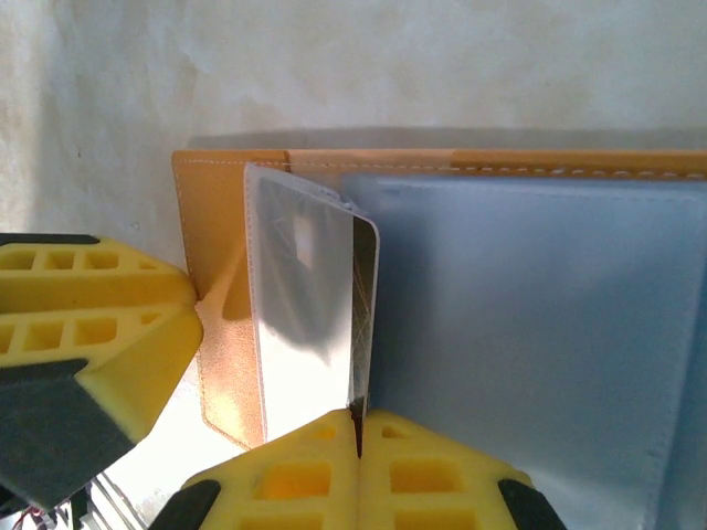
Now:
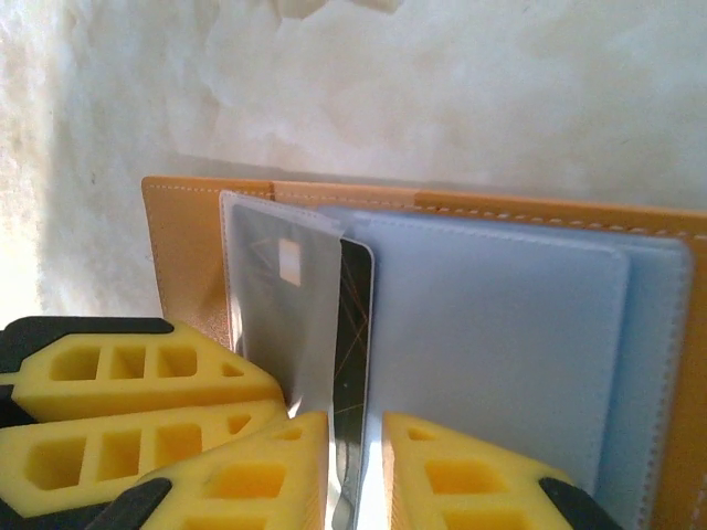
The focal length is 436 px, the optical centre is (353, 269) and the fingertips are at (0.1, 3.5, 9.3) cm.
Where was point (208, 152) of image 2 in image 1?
[188, 119]
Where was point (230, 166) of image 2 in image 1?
[208, 131]
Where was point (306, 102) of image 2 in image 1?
[277, 64]
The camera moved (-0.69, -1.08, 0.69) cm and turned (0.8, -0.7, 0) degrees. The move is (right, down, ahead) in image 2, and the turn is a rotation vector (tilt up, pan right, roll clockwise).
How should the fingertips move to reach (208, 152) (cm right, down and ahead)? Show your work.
Match in image 1: (188, 119)
Lens distortion: small
Corrected for the turn = (188, 119) rotated by (-0.8, 0.7, 0) degrees = (195, 126)
Parallax in y = 126 − 152 = -26 px
Pixels from centre = 126 − 269 = -143 px
Depth = (focal length × move down − pixels from centre × move ahead) / parallax = (436 × (-1.08) − (-143) × 0.69) / (-26) = (-470.88 − (-98.67)) / (-26) = -372.21 / (-26) = 14.3 cm
Right of the camera = (x − centre x) × depth / focal length = (208 − 353) × 14.3 / 436 = -4.8 cm
Down from the camera = (y − centre y) × depth / focal length = (152 − 269) × 14.3 / 436 = -3.8 cm
From the fingertips = (right, down, depth) − fingertips = (-4.8, -3.8, 14.3) − (0.1, 3.5, 9.3) = (-4.9, -7.3, 5.0) cm
Between the fingers? no
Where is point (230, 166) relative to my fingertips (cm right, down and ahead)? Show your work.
Match in image 1: (208, 131)
Lens distortion: small
Corrected for the turn = (208, 131) rotated by (-0.8, 0.7, 0) degrees = (214, 138)
Parallax in y = 138 − 166 = -28 px
Pixels from centre = 138 − 269 = -131 px
Depth = (focal length × move down − pixels from centre × move ahead) / parallax = (436 × (-1.08) − (-131) × 0.69) / (-28) = (-470.88 − (-90.39)) / (-28) = -380.49 / (-28) = 13.6 cm
Right of the camera = (x − centre x) × depth / focal length = (230 − 353) × 13.6 / 436 = -3.8 cm
Down from the camera = (y − centre y) × depth / focal length = (166 − 269) × 13.6 / 436 = -3.2 cm
From the fingertips = (right, down, depth) − fingertips = (-3.8, -3.2, 13.6) − (0.1, 3.5, 9.3) = (-3.9, -6.7, 4.3) cm
Between the fingers? no
